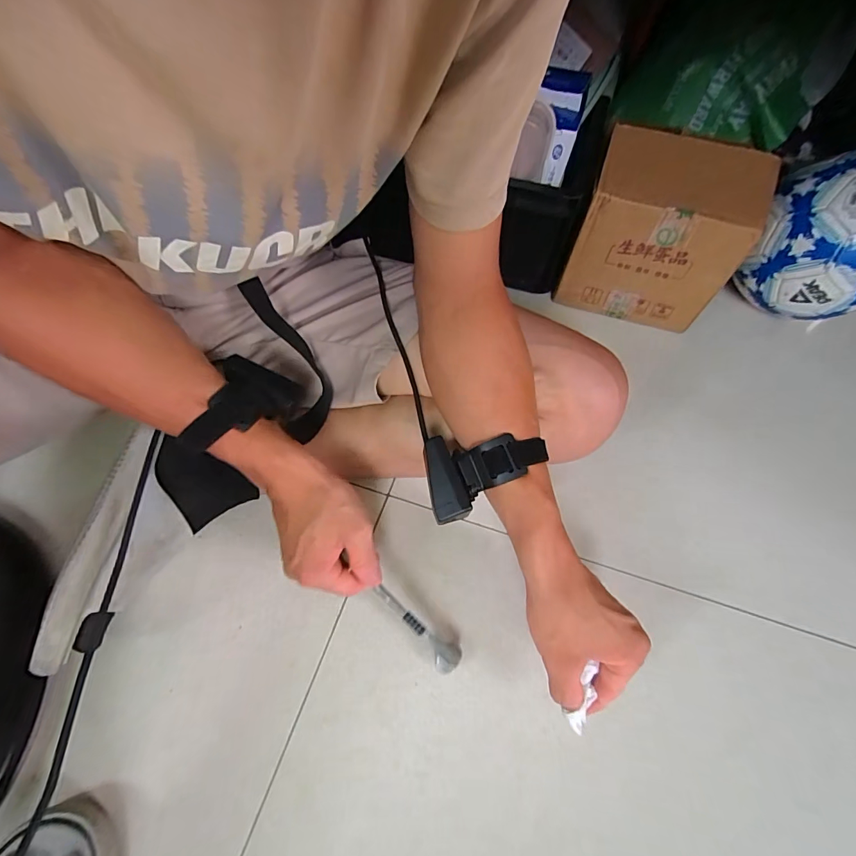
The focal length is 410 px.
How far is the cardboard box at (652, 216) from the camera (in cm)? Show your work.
Edge pixels: (700, 138), (638, 324)
True size: about 25.1 cm
Size in pixels = sqrt((700 - 638)^2 + (324 - 138)^2) = 196 px
Distance = focal length * true size / size in pixels = 410 * 25.1 / 196 = 52.5 cm
